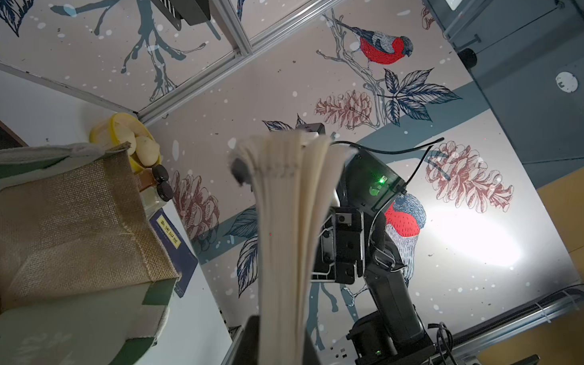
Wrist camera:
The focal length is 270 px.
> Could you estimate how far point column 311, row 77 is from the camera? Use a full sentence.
Relative to the camera, point column 311, row 77 sits at a depth of 84.5 centimetres.
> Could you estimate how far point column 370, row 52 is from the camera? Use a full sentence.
Relative to the camera, point column 370, row 52 sits at a depth of 82.2 centimetres.
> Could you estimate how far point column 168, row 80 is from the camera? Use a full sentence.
Relative to the camera, point column 168, row 80 sits at a depth of 81.4 centimetres.
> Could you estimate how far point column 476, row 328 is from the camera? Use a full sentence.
Relative to the camera, point column 476, row 328 sits at a depth of 80.0 centimetres.
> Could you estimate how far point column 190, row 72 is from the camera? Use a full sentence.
Relative to the camera, point column 190, row 72 sits at a depth of 83.3 centimetres.
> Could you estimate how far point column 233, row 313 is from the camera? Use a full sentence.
Relative to the camera, point column 233, row 313 sits at a depth of 88.1 centimetres.
